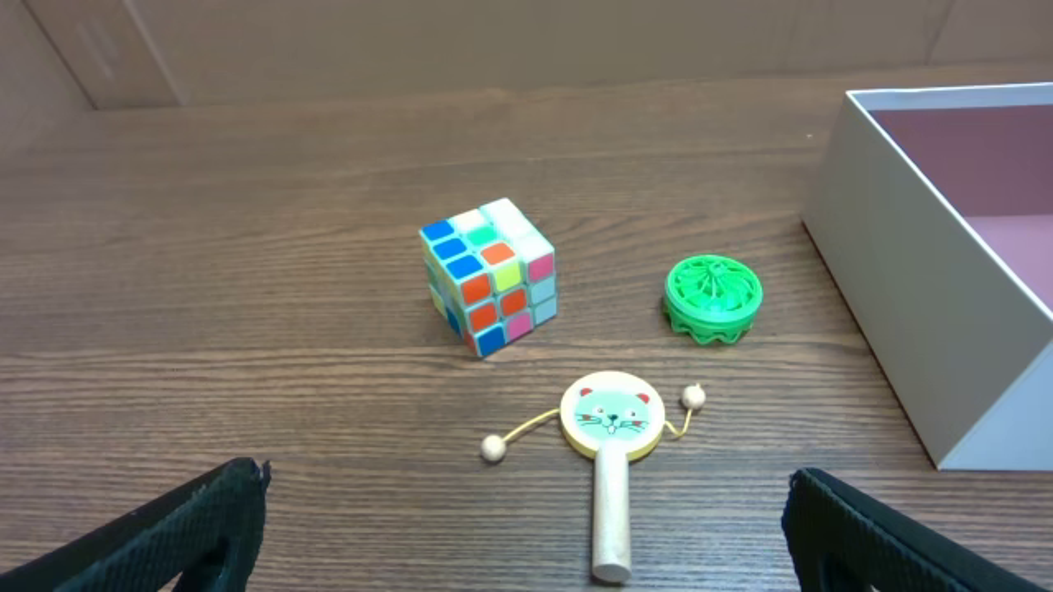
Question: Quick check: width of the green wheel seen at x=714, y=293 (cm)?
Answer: 5.1 cm.

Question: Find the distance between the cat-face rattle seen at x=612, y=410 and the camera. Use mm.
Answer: 260 mm.

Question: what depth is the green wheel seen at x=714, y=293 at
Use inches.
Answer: 11.6 in.

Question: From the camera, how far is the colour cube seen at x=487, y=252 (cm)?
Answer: 27.8 cm.

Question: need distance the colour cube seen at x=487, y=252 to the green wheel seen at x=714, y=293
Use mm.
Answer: 126 mm.

